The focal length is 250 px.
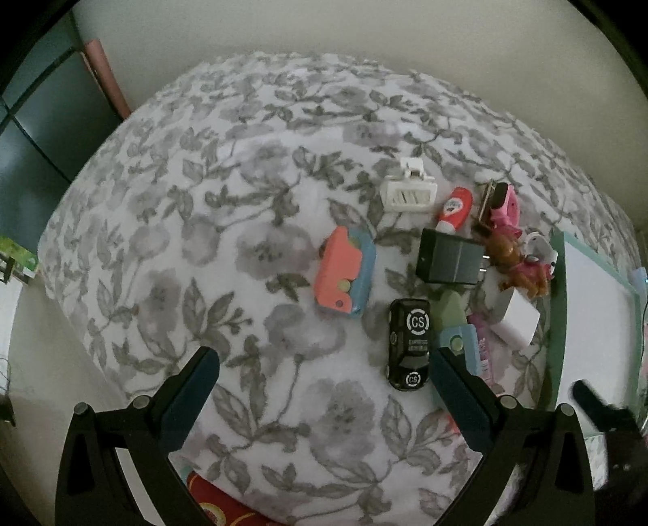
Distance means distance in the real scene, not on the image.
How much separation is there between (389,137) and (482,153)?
138 millimetres

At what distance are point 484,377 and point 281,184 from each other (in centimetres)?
27.2

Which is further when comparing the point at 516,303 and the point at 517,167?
the point at 517,167

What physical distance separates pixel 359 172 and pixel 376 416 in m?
0.237

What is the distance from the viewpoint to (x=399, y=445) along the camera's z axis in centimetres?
16.2

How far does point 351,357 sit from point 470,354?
3.79 inches

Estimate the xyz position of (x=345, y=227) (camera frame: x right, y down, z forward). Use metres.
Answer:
(0.019, -0.043, 0.206)

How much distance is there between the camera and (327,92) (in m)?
0.318

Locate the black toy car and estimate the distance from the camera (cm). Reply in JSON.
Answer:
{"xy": [410, 344], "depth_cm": 16.6}

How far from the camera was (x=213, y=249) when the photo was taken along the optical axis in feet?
0.746

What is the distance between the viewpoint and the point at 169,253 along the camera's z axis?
229mm

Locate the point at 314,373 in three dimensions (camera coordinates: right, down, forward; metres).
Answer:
(-0.006, 0.075, 0.187)

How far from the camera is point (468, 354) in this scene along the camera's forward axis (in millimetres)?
166

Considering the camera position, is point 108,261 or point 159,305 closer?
point 159,305

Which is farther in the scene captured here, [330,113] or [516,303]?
[330,113]

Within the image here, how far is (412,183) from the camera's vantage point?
20.1 centimetres

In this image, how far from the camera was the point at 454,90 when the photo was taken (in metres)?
0.327

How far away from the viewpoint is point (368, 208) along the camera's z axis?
9.27 inches
